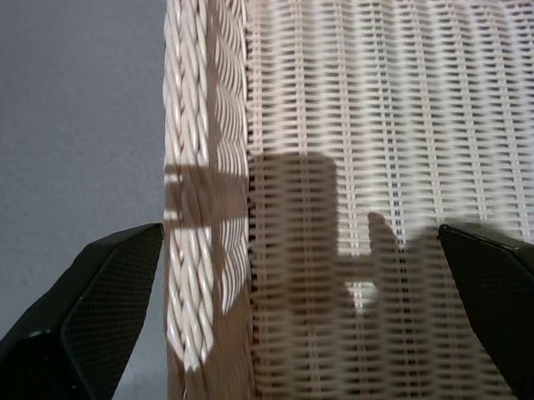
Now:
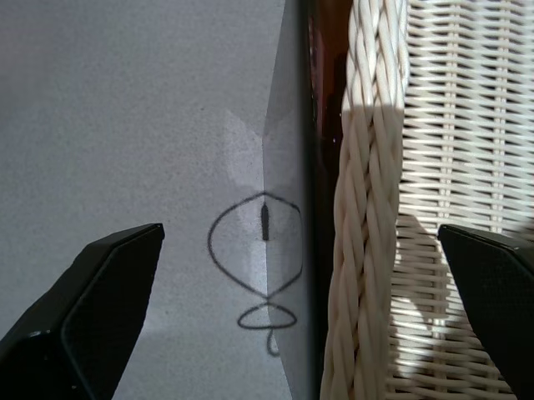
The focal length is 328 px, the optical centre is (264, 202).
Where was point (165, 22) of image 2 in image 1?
[91, 74]
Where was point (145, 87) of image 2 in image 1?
[79, 139]
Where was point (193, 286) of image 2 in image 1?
[152, 328]
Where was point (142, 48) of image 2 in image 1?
[71, 102]
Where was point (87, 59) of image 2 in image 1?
[15, 118]
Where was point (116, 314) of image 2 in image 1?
on the gripper
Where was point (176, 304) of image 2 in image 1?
[137, 349]
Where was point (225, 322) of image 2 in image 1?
hidden
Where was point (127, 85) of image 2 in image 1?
[60, 139]
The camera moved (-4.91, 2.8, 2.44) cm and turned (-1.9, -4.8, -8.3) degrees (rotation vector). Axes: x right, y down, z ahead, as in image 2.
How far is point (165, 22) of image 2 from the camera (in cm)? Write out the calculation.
Same point in image 1: (91, 74)
Lens distortion: small
Corrected for the turn = (91, 74) rotated by (1.9, 4.8, 8.3) degrees = (143, 45)
Disparity in y = 45 - 22 = 23 px
Pixels from centre = 45 - 202 = -157 px
Depth = (focal length · move down - pixels from centre · move ahead) / disparity = (328 · 2.8 - (-157) · 2.44) / 23 = (918.4 - (-383.08)) / 23 = 1301.48 / 23 = 56.6 cm
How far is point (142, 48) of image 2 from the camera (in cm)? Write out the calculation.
Same point in image 1: (71, 102)
Lens distortion: small
Corrected for the turn = (71, 102) rotated by (1.9, 4.8, 8.3) degrees = (121, 70)
Disparity in y = 70 - 48 = 22 px
Pixels from centre = 70 - 202 = -132 px
Depth = (focal length · move down - pixels from centre · move ahead) / disparity = (328 · 2.8 - (-132) · 2.44) / 22 = (918.4 - (-322.08)) / 22 = 1240.48 / 22 = 56.4 cm
